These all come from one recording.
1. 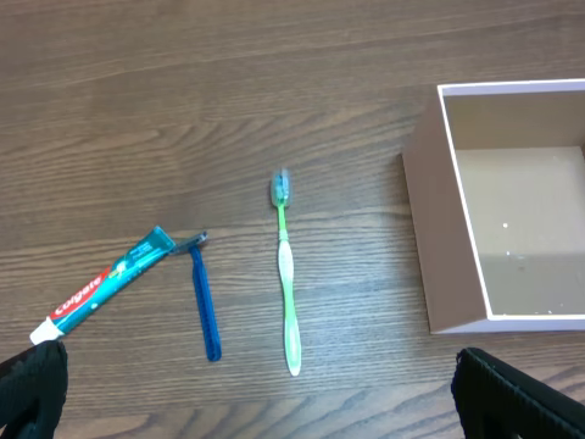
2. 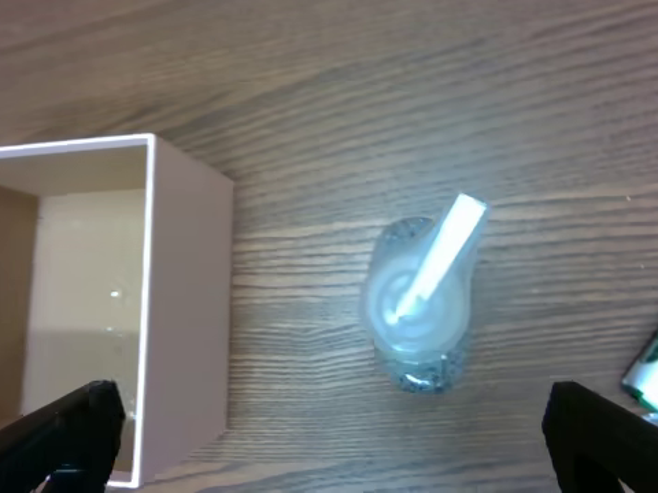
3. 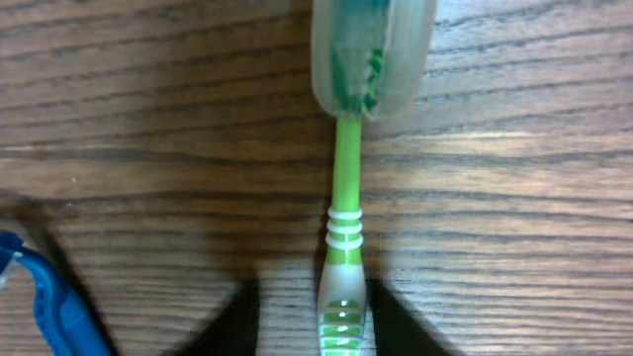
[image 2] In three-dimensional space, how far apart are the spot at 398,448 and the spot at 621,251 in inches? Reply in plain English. About 7.4 in.
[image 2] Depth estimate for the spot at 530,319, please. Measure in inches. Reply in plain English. About 11.1 in.
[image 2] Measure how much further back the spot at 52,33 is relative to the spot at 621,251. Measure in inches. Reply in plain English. Roughly 5.0 in.
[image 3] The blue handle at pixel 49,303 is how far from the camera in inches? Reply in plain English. 3.6 in.
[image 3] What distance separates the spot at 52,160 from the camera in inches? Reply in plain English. Roughly 3.3 in from the viewpoint.
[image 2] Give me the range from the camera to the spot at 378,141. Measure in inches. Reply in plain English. Estimated at 12.6 in.
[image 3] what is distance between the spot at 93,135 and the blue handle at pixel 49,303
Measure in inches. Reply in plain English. Just about 2.1 in.
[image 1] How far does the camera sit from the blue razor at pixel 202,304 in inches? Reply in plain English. The blue razor at pixel 202,304 sits about 13.9 in away.
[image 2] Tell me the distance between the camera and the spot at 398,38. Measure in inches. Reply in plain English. Looks like 12.8 in.
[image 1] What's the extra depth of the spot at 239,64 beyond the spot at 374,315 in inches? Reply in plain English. Just about 4.0 in.
